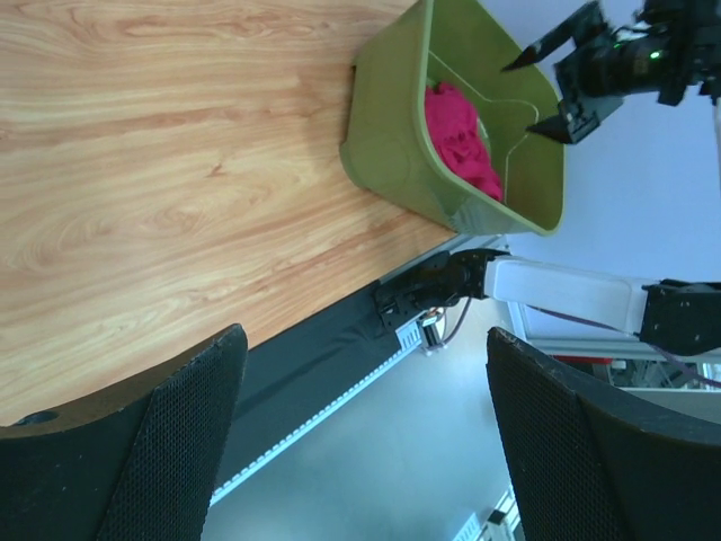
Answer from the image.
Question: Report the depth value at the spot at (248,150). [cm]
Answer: about 52.6 cm

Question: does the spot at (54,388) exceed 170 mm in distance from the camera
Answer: yes

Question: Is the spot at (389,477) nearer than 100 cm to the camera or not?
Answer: yes

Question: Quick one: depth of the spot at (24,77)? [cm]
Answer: about 37.8 cm

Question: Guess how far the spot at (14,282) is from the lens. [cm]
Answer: about 36.5 cm

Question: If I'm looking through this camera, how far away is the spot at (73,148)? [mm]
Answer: about 400 mm

